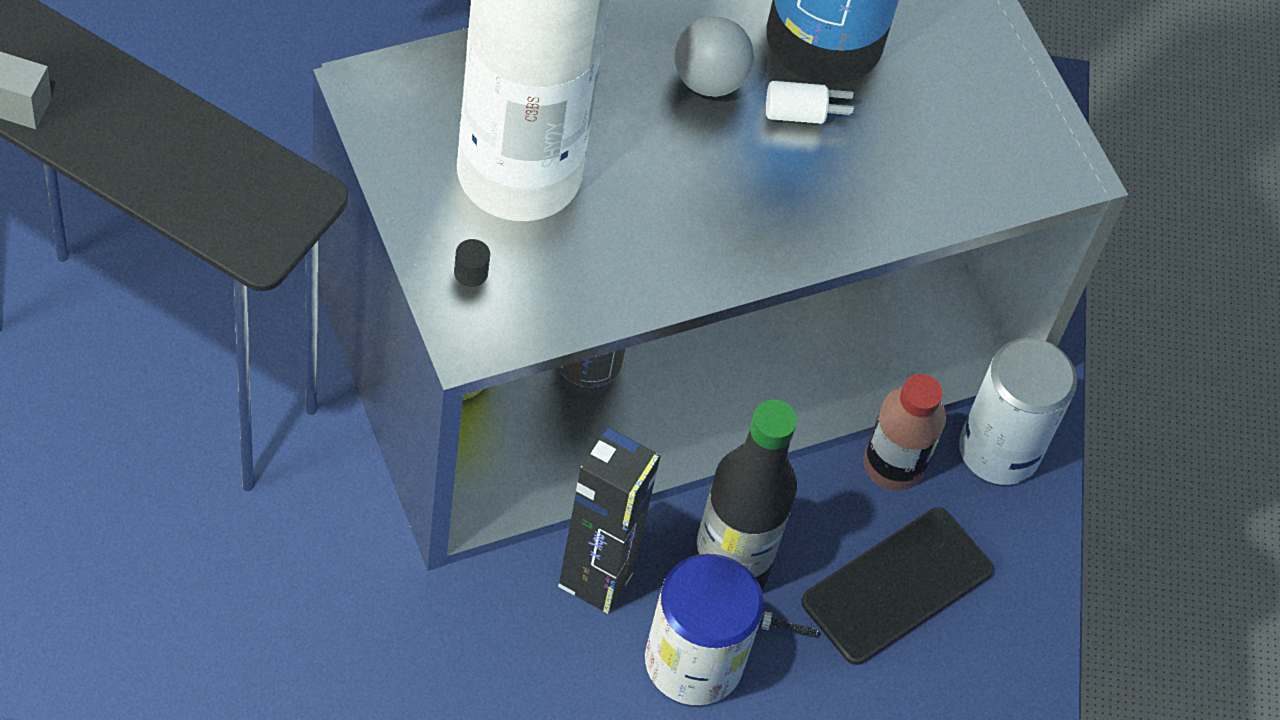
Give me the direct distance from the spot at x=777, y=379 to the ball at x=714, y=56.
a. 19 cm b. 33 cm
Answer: b
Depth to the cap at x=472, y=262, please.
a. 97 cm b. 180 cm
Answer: b
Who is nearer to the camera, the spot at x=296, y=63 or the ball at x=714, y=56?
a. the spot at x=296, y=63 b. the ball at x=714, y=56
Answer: b
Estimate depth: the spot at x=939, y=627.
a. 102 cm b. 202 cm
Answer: b
